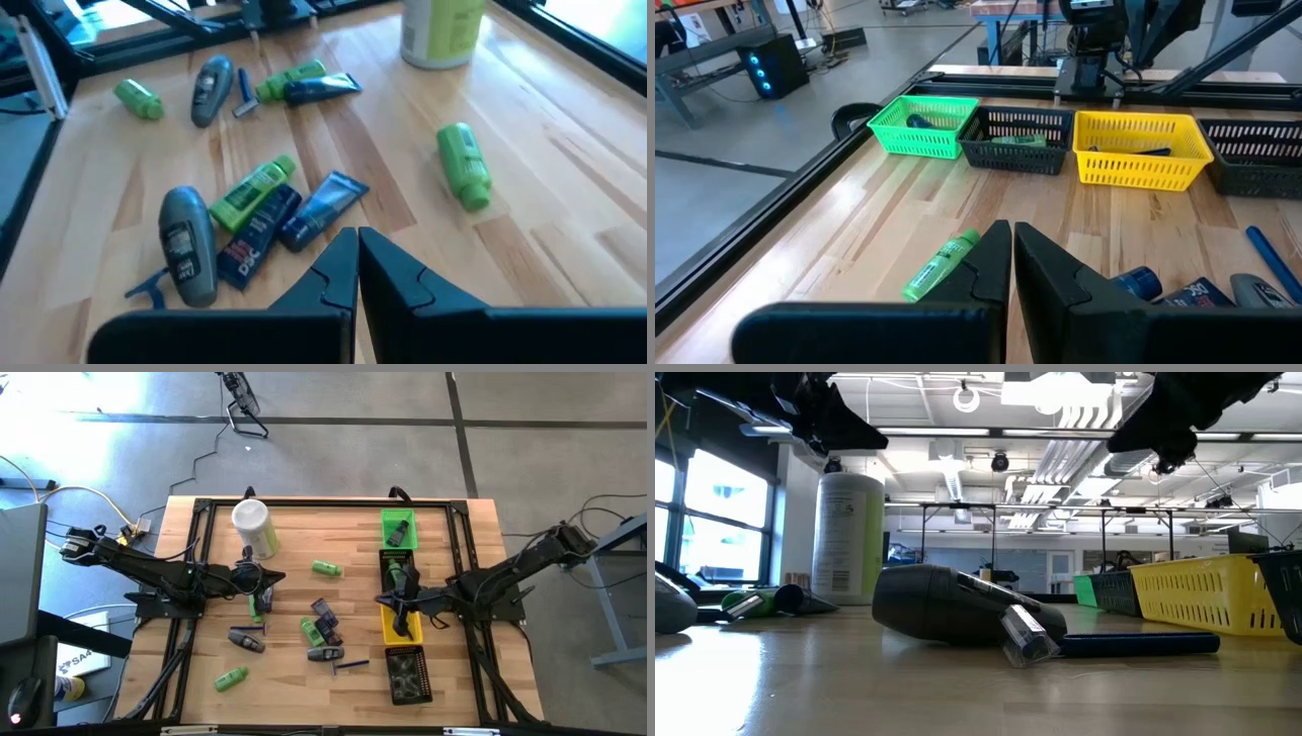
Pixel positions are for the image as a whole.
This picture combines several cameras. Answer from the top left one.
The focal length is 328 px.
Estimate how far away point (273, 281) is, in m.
0.28
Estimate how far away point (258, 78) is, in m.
0.48
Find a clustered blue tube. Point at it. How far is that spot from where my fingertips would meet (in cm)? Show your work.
Where the fingertips would meet: pixel (361, 237), depth ~ 10.9 cm
Clustered blue tube: pixel (324, 210), depth ~ 30.3 cm
Forward = object depth - fingertip depth = 30.3 - 10.9 = 19.4 cm
Right of the fingertips ~ -1.6 cm
Down from the fingertips ~ 0.8 cm
Total distance = sqrt(forward**2 + right**2 + down**2) = sqrt(19.4**2 + (-1.6)**2 + 0.8**2) = 19.5 cm
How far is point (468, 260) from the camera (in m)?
0.28
